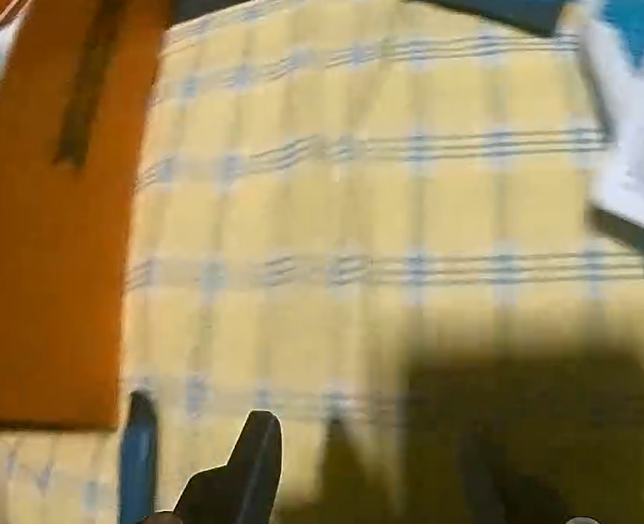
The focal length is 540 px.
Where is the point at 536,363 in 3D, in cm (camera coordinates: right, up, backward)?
(6.7, -3.2, -15.6)

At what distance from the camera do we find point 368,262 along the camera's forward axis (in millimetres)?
186

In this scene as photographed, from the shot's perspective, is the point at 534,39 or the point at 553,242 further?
the point at 534,39

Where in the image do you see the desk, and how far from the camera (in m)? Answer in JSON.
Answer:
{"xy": [382, 197], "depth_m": 0.191}

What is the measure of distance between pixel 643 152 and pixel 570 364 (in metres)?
0.070

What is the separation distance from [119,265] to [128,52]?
104 mm

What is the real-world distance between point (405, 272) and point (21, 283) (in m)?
0.135

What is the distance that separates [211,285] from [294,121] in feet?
0.243

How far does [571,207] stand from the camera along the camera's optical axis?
16.6 centimetres

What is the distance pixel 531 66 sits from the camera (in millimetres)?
186

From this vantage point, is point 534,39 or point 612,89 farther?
point 534,39

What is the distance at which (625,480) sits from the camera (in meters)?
0.134

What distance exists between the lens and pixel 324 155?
205 millimetres

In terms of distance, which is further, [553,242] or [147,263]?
[147,263]

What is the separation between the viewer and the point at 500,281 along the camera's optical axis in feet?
0.552

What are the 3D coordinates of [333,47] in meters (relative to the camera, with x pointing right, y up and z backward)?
(0.004, 0.093, -0.221)

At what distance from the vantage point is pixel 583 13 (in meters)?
0.165

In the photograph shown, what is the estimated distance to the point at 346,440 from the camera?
0.555 ft
